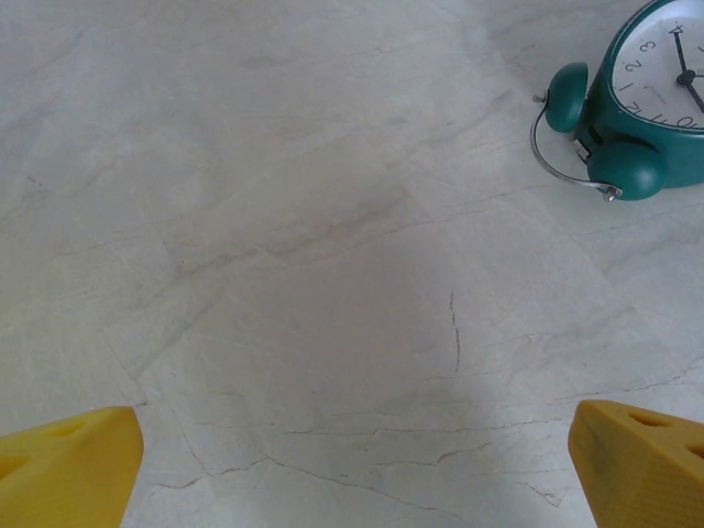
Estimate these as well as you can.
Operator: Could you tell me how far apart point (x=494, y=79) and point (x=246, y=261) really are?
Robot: Roughly 19.9 centimeters
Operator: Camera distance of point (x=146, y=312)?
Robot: Roughly 27.1 centimeters
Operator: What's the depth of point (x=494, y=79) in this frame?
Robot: Roughly 28.1 centimeters
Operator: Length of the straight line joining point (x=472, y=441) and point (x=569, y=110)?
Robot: Roughly 18.0 centimeters
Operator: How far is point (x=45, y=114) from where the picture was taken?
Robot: Roughly 33.8 centimeters
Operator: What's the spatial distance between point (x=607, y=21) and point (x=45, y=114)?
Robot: Roughly 41.5 centimeters
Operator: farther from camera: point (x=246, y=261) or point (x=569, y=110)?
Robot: Point (x=246, y=261)
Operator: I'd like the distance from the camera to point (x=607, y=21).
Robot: Roughly 28.1 centimeters
